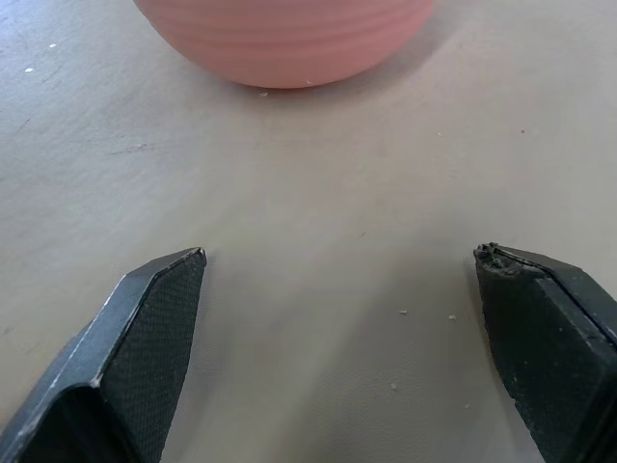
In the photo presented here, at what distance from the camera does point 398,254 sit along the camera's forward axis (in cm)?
10.6

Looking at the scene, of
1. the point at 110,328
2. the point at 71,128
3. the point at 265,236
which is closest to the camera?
the point at 110,328

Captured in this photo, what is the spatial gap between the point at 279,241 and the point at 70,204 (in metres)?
0.07

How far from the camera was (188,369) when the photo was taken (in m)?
0.09

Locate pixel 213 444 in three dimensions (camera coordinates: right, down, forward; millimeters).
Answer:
(-20, 48, 84)

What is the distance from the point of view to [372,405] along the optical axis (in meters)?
0.09

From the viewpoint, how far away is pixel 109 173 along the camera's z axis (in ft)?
0.42

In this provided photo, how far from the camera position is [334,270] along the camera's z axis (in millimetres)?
105

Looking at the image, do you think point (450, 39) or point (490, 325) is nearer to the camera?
point (490, 325)

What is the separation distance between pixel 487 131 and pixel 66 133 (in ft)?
0.50

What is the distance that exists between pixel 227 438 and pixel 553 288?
0.07 metres

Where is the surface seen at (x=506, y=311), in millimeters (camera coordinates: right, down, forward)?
(43, 17, 80)

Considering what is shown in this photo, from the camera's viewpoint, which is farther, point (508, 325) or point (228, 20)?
point (228, 20)

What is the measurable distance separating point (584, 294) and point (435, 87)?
0.332 feet

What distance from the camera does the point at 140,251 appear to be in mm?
109

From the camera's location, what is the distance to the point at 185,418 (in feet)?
0.28

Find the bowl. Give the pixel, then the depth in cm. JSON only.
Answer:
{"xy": [284, 38], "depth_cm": 10.8}

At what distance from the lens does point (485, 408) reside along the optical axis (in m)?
0.09
